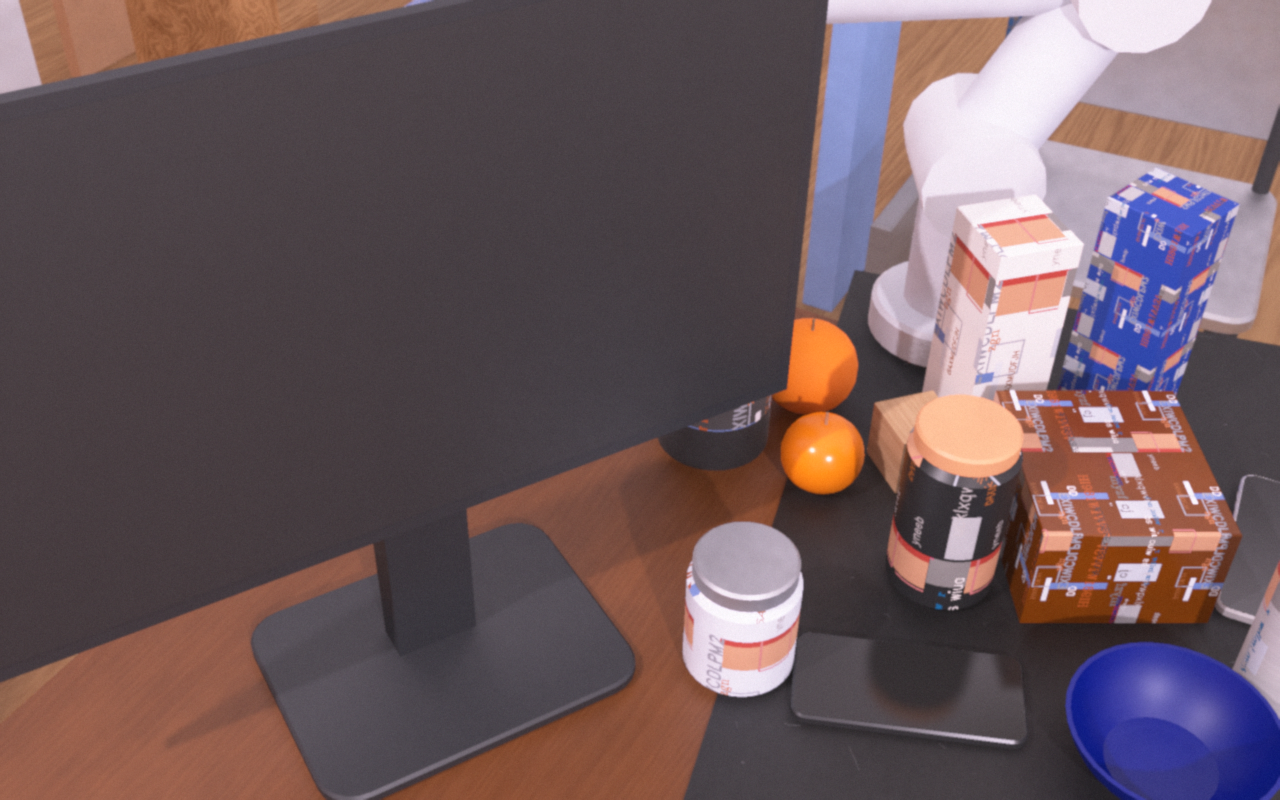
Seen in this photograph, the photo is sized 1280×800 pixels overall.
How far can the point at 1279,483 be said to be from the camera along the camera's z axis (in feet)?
3.57

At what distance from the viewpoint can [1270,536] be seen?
1044 mm

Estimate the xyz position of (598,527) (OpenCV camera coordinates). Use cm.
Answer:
(-3.1, 9.4, 105.3)

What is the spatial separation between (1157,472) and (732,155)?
38.8cm

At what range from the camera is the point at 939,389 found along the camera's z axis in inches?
44.03

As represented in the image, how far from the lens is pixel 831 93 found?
101.13 inches

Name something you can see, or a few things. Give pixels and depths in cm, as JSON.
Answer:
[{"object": "jar", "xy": [742, 609], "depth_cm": 87.7}, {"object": "monitor", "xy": [385, 338], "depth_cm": 77.2}]

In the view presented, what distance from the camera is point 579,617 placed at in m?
0.97

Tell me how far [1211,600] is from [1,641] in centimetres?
75.7

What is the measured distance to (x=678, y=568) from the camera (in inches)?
40.24

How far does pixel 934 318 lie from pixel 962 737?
410 mm

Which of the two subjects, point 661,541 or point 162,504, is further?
point 661,541

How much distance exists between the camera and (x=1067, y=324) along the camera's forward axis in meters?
1.25

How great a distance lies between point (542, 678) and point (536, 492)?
187 mm

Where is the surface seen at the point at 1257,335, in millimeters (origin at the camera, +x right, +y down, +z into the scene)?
(1216, -127, 2819)

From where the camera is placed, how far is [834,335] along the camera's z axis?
1.12 m

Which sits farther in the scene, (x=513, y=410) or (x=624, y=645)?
(x=624, y=645)

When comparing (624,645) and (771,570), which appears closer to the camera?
(771,570)
